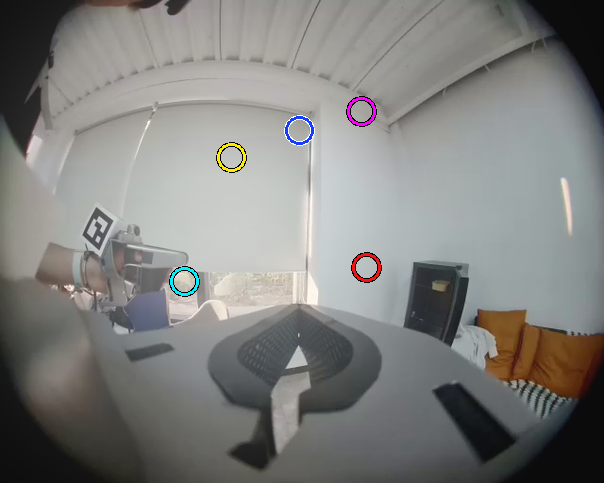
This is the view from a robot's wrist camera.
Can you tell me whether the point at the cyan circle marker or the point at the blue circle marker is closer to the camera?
The point at the cyan circle marker.

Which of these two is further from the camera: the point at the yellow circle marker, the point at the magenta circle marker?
The point at the magenta circle marker.

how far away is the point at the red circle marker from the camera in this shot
126.9 centimetres.

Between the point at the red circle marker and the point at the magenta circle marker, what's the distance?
187.5 centimetres.

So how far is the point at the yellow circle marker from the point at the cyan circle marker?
120.3 centimetres.

